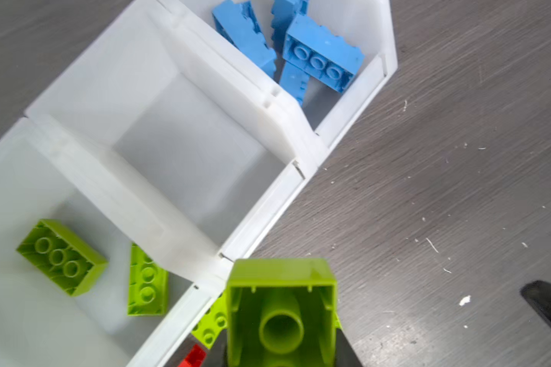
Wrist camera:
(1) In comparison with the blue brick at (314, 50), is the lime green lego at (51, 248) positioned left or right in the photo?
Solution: left
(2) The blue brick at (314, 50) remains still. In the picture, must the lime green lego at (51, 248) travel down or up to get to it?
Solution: up
